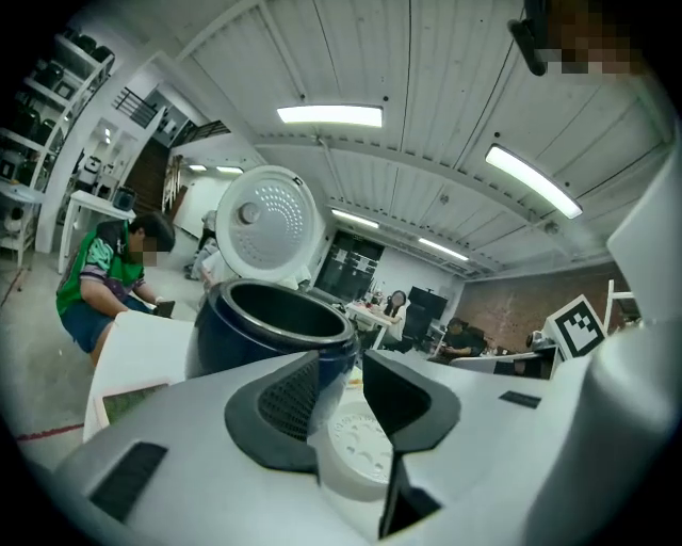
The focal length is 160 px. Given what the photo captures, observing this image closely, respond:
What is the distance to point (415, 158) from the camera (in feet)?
5.723

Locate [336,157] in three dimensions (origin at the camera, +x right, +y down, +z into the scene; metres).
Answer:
(-0.102, -1.982, 2.418)

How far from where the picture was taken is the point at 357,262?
4.992 metres

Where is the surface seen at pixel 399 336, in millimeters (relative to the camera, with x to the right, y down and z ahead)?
(809, 908, 2132)

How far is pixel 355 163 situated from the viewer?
241.7 centimetres

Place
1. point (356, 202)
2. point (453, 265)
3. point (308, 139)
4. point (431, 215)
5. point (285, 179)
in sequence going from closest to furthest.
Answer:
point (285, 179)
point (308, 139)
point (431, 215)
point (356, 202)
point (453, 265)

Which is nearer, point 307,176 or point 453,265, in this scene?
point 307,176

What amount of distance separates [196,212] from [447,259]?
7715 mm

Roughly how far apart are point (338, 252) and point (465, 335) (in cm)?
403.5

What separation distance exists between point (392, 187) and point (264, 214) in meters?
2.923

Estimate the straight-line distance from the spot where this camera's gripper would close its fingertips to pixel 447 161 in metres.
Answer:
2.454

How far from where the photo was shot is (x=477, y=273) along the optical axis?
3937 mm

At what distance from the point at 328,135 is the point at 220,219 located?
101.74 inches

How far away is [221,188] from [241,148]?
1548mm

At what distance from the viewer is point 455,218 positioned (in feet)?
8.452

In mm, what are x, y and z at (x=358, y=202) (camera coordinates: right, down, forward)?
(399, -1716, 3711)

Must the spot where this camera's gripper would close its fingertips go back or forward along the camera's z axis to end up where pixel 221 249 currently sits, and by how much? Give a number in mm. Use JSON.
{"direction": "forward", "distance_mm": 138}

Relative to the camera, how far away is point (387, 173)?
2.339 meters

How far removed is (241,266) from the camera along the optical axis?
29.6 centimetres

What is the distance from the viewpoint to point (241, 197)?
262mm

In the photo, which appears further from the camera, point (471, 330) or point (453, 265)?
point (453, 265)

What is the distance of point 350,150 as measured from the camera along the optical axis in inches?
76.11

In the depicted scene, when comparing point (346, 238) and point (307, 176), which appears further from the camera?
point (346, 238)

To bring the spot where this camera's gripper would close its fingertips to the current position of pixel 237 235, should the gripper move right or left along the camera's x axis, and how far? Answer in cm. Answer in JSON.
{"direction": "left", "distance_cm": 21.4}

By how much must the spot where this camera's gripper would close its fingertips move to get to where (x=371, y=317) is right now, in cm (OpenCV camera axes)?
(35.4, 50.0, 182.9)

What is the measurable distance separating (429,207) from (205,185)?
6.327 metres

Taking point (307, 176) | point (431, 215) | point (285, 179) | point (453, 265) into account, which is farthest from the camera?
point (453, 265)
